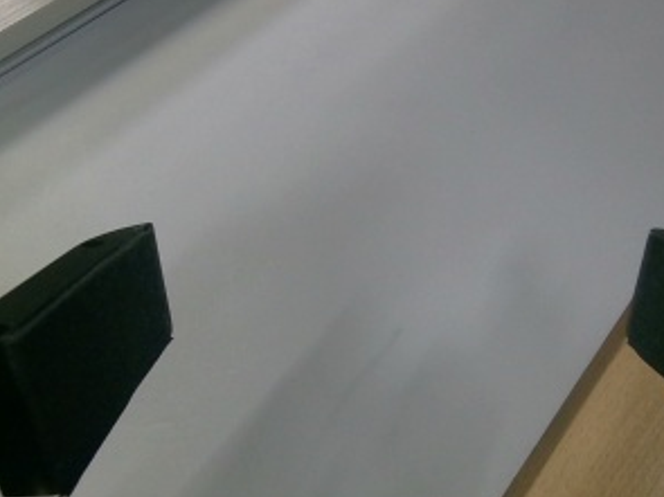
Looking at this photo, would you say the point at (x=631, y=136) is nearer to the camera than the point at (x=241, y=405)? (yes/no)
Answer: no
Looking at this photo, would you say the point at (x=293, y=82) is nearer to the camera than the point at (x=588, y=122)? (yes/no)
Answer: no
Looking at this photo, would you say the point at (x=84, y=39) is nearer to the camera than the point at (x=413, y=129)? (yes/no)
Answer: no
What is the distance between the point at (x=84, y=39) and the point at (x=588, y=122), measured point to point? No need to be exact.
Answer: about 22 centimeters
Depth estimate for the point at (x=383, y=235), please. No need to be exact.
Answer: about 15 centimeters
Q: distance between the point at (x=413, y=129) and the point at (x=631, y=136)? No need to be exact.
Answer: about 8 centimeters
